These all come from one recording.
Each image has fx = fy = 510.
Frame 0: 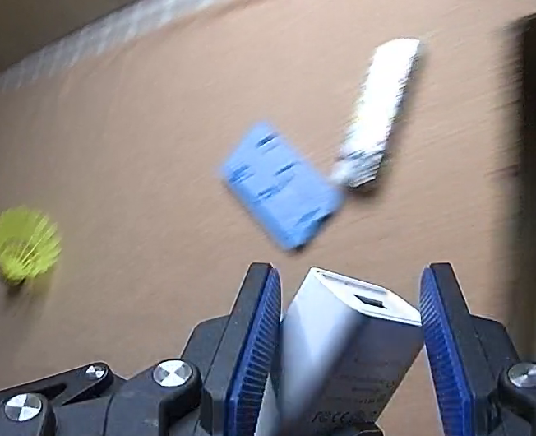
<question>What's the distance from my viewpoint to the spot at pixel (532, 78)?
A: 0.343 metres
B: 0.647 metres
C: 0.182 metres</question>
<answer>C</answer>
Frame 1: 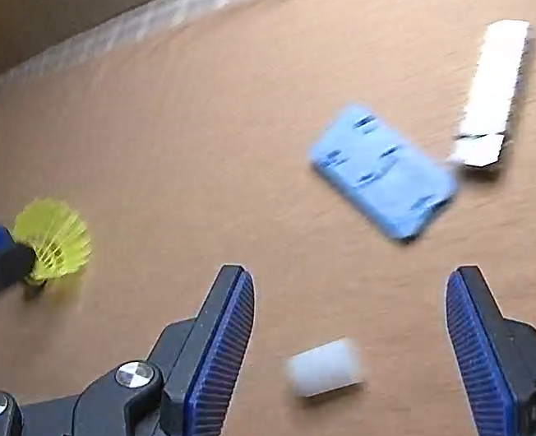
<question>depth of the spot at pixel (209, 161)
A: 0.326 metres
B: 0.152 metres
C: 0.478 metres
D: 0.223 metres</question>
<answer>A</answer>
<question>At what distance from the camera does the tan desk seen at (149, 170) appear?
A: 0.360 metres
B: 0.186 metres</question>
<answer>A</answer>
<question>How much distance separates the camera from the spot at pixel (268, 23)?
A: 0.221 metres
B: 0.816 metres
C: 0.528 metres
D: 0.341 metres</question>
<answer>D</answer>
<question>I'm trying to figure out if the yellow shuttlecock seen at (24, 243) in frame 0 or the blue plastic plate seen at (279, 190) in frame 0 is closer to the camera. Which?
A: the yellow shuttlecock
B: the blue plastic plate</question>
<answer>B</answer>
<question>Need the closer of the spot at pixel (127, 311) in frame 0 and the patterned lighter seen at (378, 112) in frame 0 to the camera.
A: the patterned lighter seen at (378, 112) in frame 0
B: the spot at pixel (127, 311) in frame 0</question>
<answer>A</answer>
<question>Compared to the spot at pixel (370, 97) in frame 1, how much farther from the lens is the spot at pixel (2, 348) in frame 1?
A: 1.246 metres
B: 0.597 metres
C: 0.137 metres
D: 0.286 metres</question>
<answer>C</answer>
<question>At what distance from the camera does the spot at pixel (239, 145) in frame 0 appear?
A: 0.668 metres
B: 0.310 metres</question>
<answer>B</answer>
